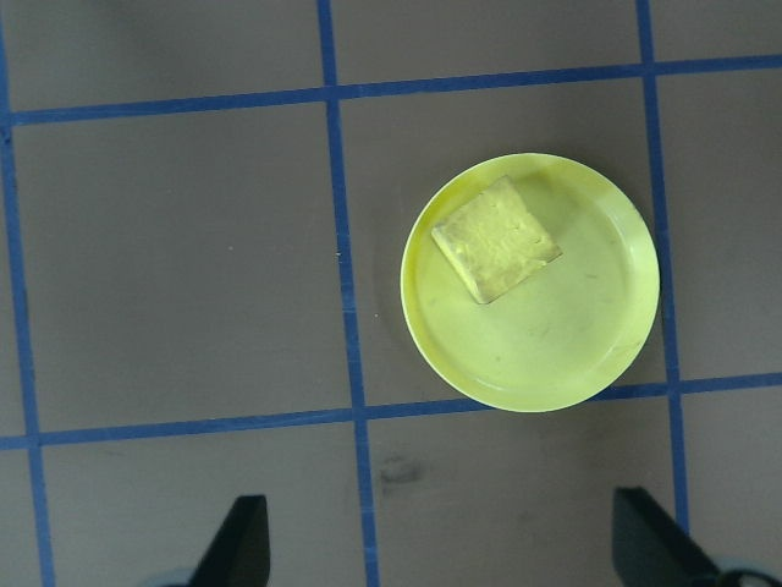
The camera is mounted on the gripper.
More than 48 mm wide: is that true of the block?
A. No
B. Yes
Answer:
B
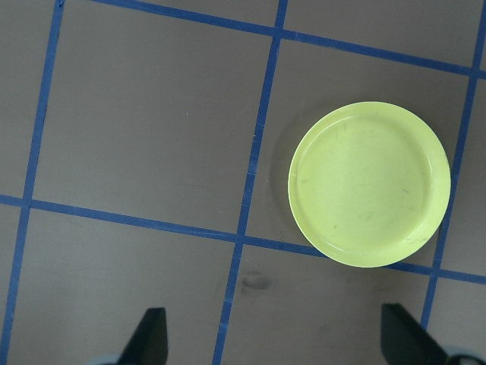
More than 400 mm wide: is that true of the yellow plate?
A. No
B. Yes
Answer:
A
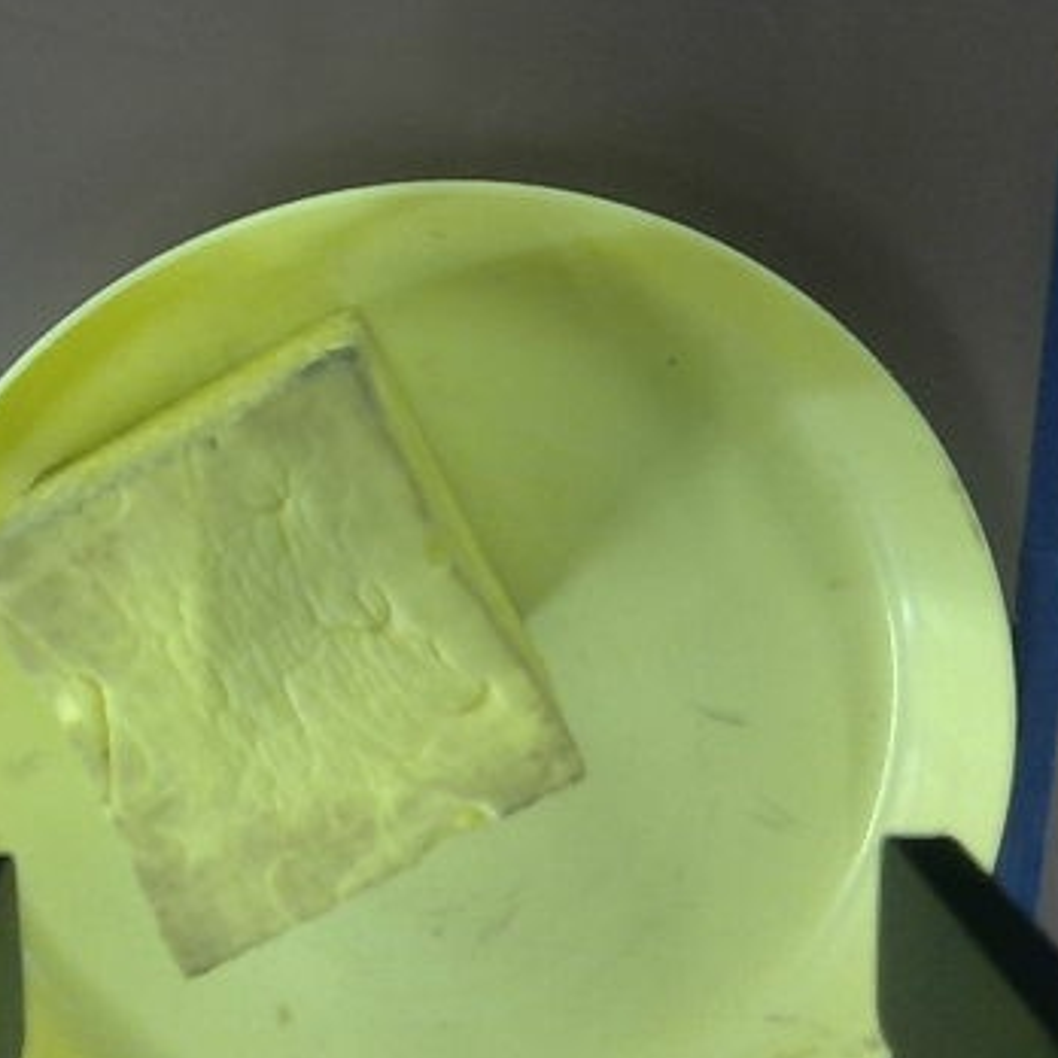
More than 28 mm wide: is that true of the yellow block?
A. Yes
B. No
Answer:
A
